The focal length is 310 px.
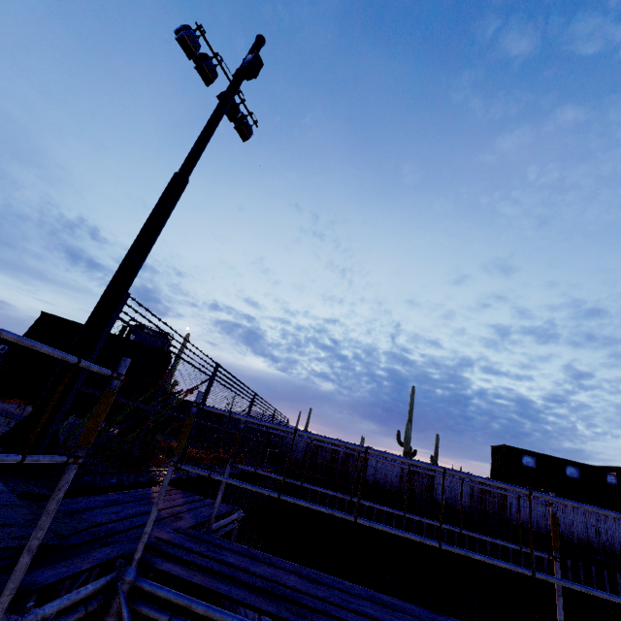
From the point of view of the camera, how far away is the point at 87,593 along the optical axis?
2.06 m

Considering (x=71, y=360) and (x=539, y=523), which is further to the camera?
(x=539, y=523)

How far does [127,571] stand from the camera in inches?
92.7

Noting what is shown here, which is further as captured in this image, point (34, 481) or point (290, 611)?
point (34, 481)

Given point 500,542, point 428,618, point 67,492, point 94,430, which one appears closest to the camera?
point 94,430

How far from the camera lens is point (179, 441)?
2.73 m

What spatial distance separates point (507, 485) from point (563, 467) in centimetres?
2798

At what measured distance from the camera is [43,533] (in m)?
1.68

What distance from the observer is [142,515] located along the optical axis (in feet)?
11.9

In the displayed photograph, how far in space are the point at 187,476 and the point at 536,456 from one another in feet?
85.7

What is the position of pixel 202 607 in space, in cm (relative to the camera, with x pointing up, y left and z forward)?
(-214, 78, 223)

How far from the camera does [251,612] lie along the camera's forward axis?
1188cm

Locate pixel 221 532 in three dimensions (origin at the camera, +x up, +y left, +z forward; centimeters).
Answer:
(-313, 125, 439)

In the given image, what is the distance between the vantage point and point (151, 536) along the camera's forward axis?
10.2ft

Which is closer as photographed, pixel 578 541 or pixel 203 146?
pixel 203 146

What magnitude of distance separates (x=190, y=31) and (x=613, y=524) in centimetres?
2829

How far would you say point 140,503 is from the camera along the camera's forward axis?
160 inches

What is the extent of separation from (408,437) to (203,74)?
3054 cm

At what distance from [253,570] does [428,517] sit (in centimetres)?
1671

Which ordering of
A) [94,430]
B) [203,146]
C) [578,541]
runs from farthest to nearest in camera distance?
[578,541] → [203,146] → [94,430]

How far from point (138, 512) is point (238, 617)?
2116mm

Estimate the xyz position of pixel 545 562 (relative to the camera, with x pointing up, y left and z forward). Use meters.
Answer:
(-11.87, -11.09, 14.64)

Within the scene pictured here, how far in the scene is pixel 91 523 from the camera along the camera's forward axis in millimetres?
2939
